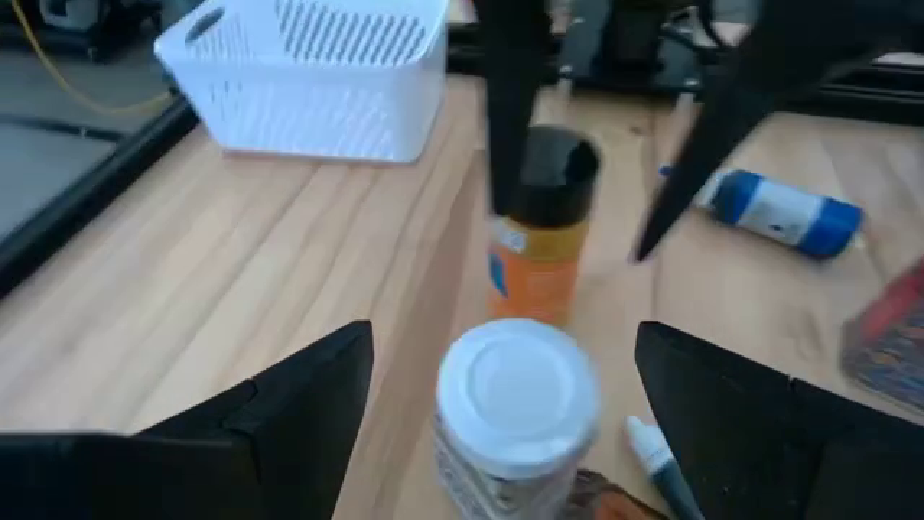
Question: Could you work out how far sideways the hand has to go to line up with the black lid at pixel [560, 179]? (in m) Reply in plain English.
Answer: Approximately 0.027 m to the right.

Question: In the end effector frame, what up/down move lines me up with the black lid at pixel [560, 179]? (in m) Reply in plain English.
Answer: Roughly 0.024 m up.

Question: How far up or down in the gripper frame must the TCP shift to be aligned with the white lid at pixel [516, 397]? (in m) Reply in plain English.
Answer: Roughly 0.023 m down.

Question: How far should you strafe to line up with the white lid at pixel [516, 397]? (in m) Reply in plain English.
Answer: Close to 0.004 m to the right.

